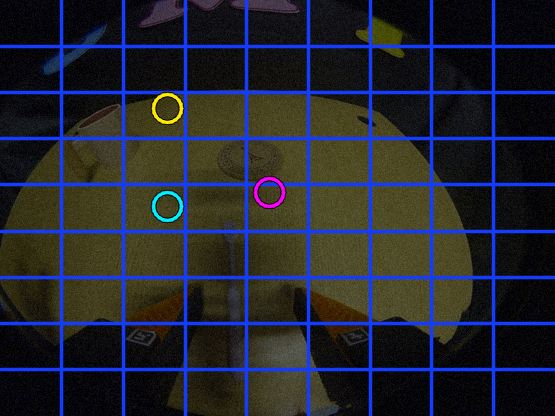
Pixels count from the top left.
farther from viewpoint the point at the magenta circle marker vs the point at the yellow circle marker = the point at the yellow circle marker
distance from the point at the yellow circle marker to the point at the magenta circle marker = 0.37m
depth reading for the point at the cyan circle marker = 0.19m
